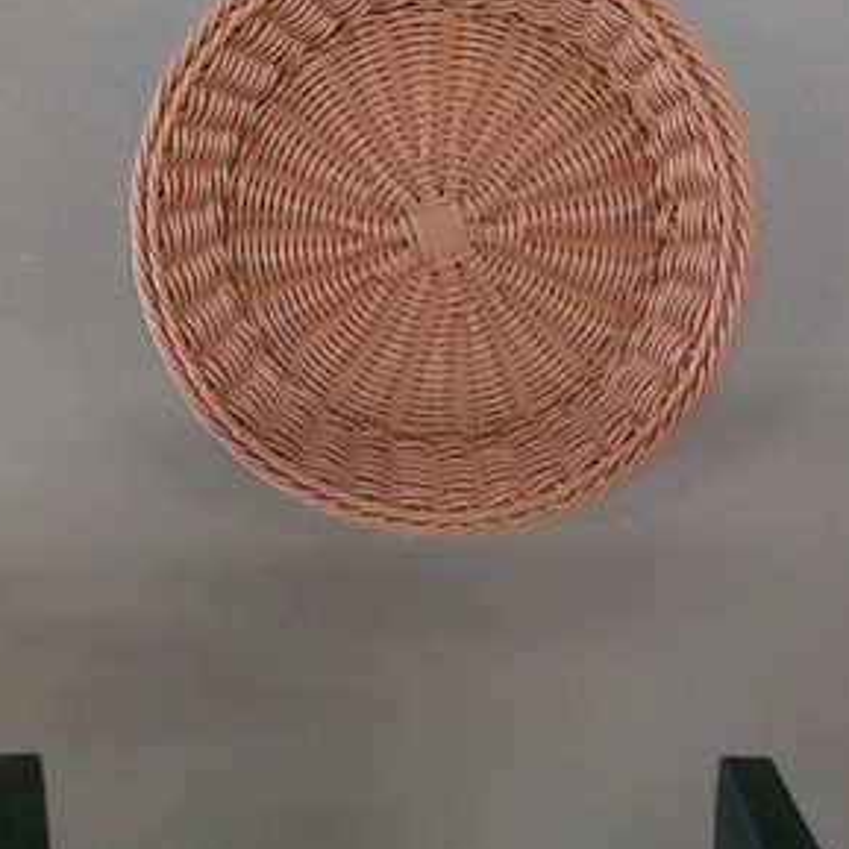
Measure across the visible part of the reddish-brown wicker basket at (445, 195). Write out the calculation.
Real size ~ 28.7 cm
Edges: (133, 218), (750, 218)
Size in pixels = 750 - 133 = 617 px
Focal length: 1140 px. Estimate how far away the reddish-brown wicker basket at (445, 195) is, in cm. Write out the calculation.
Distance = focal length * real size / size in pixels = 1140 * 28.7 / 617 = 53.0 cm
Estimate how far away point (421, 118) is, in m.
0.566
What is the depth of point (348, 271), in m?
0.582
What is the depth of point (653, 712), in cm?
64.4
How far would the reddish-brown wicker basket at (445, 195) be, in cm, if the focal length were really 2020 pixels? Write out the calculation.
Distance = focal length * real size / size in pixels = 2020 * 28.7 / 617 = 94.0 cm
